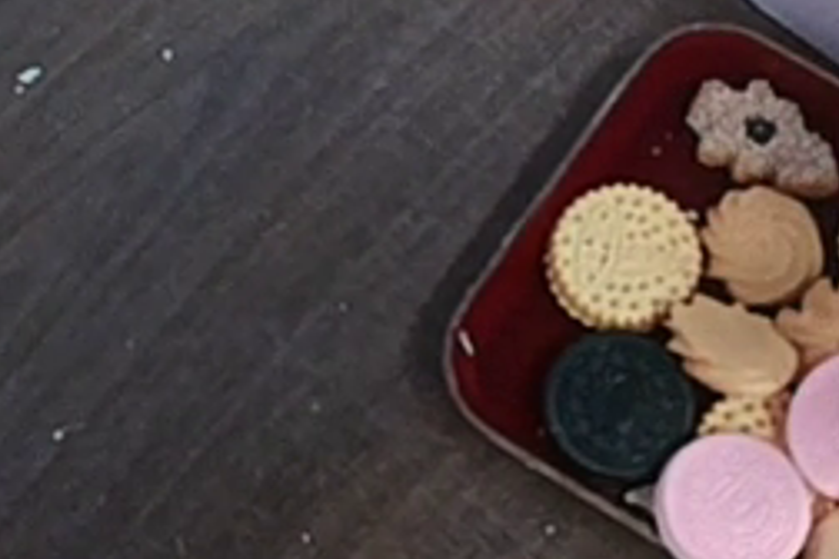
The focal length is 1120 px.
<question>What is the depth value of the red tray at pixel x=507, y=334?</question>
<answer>344 mm.</answer>
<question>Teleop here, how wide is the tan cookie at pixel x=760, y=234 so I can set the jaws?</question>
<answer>38 mm.</answer>
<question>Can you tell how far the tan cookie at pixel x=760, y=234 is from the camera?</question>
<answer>346 mm.</answer>
